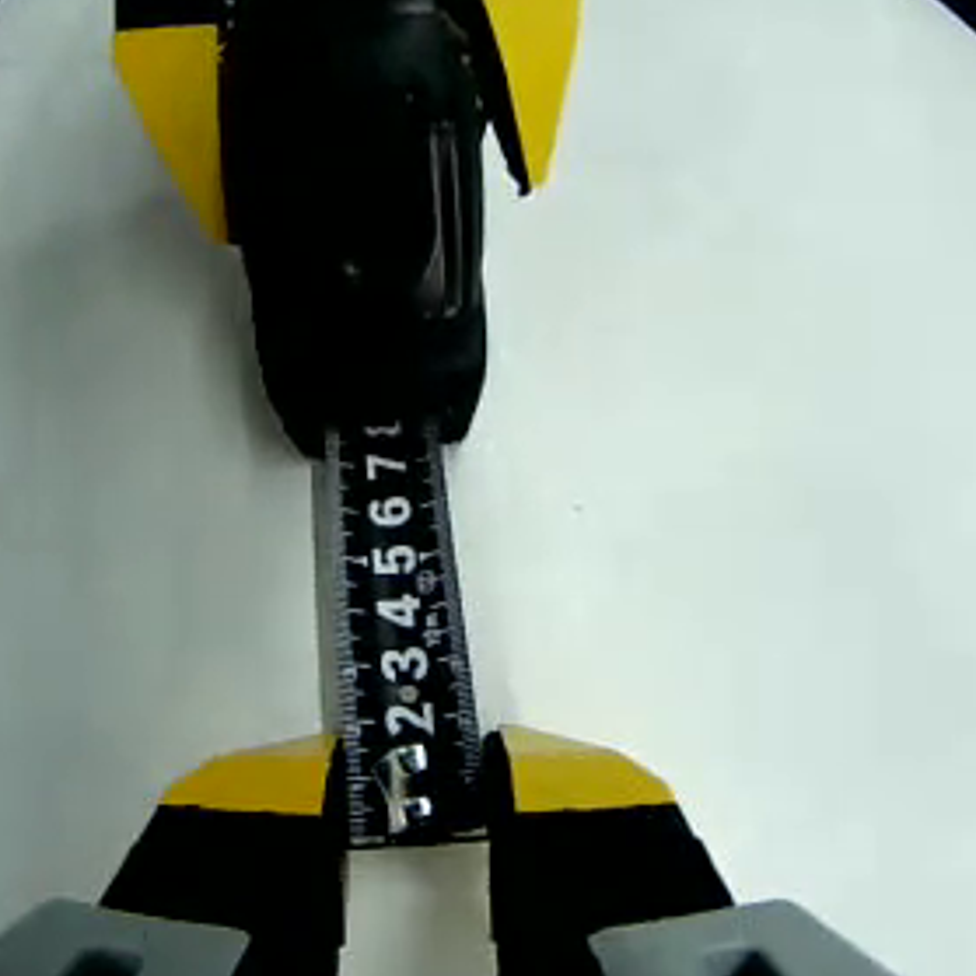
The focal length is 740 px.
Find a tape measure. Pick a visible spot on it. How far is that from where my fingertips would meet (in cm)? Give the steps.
Where the fingertips would meet: at (418, 729), depth ≈ 12.5 cm
Tape measure: at (411, 739), depth ≈ 11.5 cm
Ahead = object depth − fingertip depth = 11.5 − 12.5 = -1.0 cm
Right of the fingertips ≈ -0.2 cm
Down from the fingertips ≈ -0.3 cm
Total distance = √(ahead² + right² + down²) = √((-1.0)² + (-0.2)² + (-0.3)²) = 1.1 cm
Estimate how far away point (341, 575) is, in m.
0.133
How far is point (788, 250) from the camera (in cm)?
19.1
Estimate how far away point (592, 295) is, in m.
0.183
